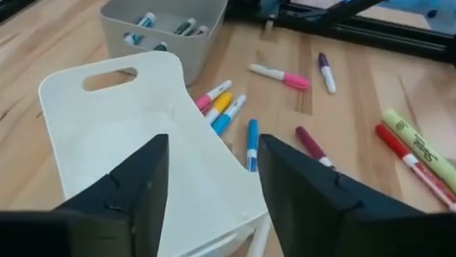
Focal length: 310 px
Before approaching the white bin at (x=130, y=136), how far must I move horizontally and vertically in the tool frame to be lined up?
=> 7.3 cm to the left, 10.4 cm down
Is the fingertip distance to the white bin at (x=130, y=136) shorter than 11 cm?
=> No
